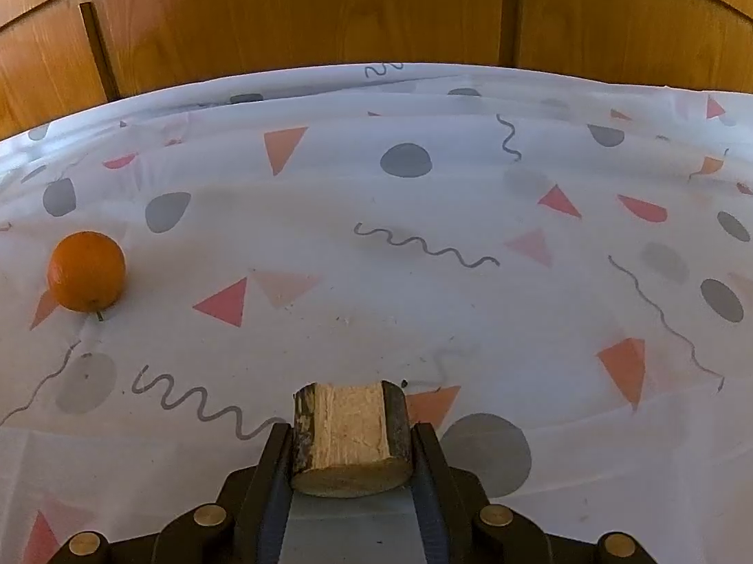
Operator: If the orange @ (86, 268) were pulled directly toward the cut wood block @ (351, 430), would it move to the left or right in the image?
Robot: right
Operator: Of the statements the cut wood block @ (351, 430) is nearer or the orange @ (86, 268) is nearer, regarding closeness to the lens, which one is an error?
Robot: the orange is nearer
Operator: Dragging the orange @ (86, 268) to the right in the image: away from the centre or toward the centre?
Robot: toward the centre
